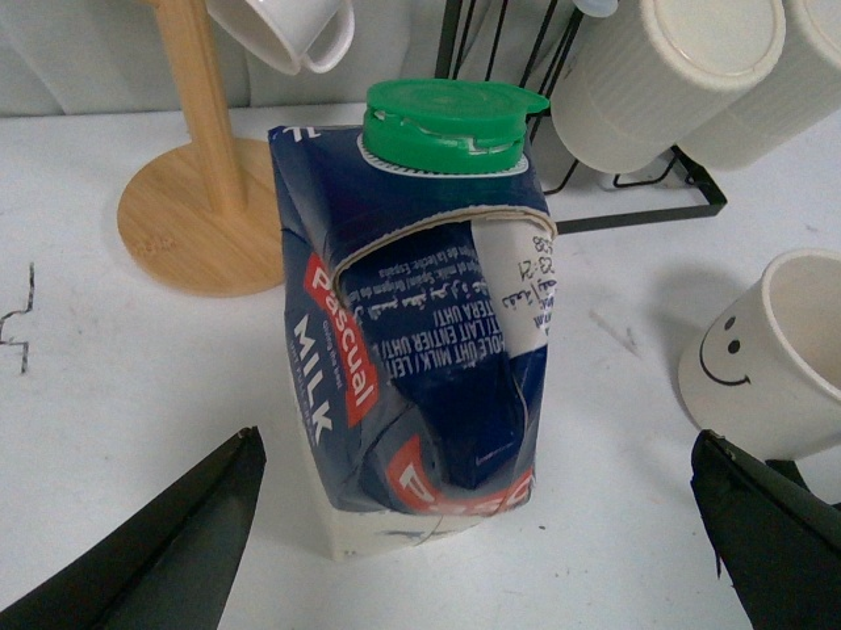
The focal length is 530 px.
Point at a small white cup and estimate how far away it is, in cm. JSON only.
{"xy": [279, 29], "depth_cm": 22.4}
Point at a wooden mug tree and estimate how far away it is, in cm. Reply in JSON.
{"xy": [197, 215], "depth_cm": 31.1}
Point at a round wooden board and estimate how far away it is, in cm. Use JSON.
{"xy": [200, 250], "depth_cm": 29.9}
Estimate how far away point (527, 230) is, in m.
0.084
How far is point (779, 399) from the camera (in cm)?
24.1
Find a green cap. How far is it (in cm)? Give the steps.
Pixel: (439, 125)
Edge pixels: (365, 120), (525, 131)
Apparent span = sqrt((525 - 365)^2 + (131 - 120)^2) = 160 px
Actual span: about 2.9 cm
Depth = focal length * actual span / apparent span = 530 * 2.9 / 160 = 9.6 cm
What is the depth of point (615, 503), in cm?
26.9
